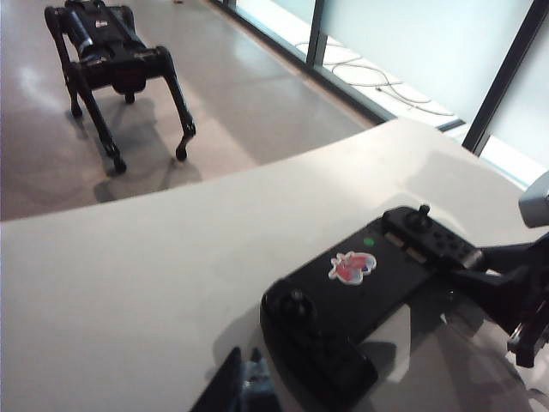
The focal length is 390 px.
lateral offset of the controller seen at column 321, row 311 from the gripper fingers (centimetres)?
right by 4.0cm
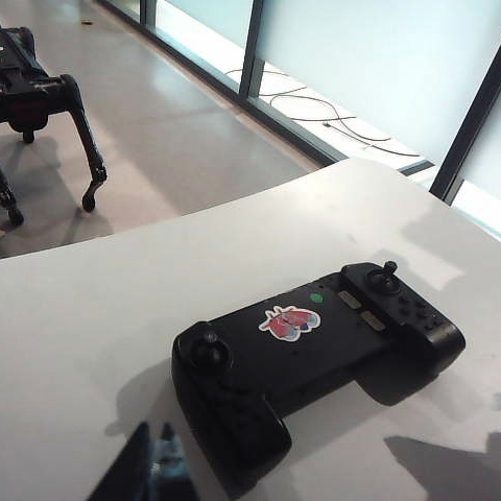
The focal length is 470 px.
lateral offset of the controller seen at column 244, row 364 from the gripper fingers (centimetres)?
right by 3.9cm
